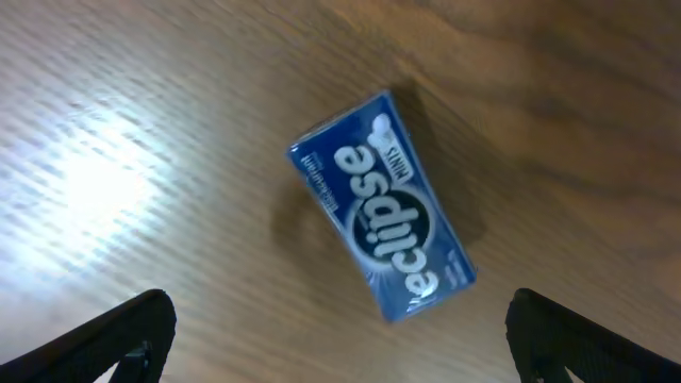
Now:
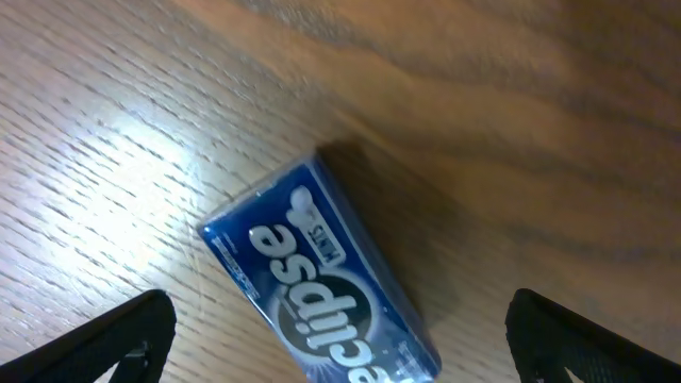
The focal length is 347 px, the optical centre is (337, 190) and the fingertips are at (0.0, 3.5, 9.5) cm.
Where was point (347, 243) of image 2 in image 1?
[413, 164]
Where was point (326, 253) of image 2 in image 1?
[397, 172]
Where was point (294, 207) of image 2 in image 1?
[374, 132]
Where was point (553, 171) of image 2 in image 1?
[563, 118]
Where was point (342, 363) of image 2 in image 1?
[401, 269]
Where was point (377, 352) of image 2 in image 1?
[430, 259]
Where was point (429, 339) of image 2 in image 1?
[465, 255]
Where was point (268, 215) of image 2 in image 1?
[352, 137]
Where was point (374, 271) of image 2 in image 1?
[431, 190]
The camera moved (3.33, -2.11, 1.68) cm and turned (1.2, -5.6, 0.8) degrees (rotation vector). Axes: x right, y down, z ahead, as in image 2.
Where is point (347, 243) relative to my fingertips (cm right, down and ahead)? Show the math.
Match in image 1: (413, 164)
Lens distortion: small
With the camera's turn undone = (413, 164) rotated by (-1.2, 5.6, -0.8) degrees = (449, 169)
Shift in x = 449 - 347 = 102 px
Pixels from centre = 449 - 337 = 112 px
Depth = (focal length × move right - pixels from centre × move ahead) / shift = (347 × 3.33 - 112 × 1.68) / 102 = (1155.51 - 188.16) / 102 = 967.35 / 102 = 9.5 cm
Right of the camera = (x - centre x) × depth / focal length = (347 - 337) × 9.5 / 347 = 0.3 cm
Down from the camera = (y - centre y) × depth / focal length = (243 - 190) × 9.5 / 347 = 1.5 cm
Offset = (right, down, depth) - fingertips = (0.3, 1.5, 9.5) - (0.0, 3.5, 9.5) = (0.3, -2.0, 0.0) cm
Between the fingers? no
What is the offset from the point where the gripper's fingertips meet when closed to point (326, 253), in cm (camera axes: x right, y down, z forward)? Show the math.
Match in image 1: (397, 172)
Lens distortion: small
With the camera's turn undone = (397, 172) rotated by (-1.2, 5.6, -0.8) degrees = (432, 178)
Shift in x = 432 - 326 = 106 px
Pixels from centre = 432 - 337 = 95 px
Depth = (focal length × move right - pixels from centre × move ahead) / shift = (347 × 3.33 - 95 × 1.68) / 106 = (1155.51 - 159.6) / 106 = 995.91 / 106 = 9.4 cm
Right of the camera = (x - centre x) × depth / focal length = (326 - 337) × 9.4 / 347 = -0.3 cm
Down from the camera = (y - centre y) × depth / focal length = (253 - 190) × 9.4 / 347 = 1.7 cm
Offset = (right, down, depth) - fingertips = (-0.3, 1.7, 9.4) - (0.0, 3.5, 9.5) = (-0.3, -1.8, -0.1) cm
Between the fingers? maybe
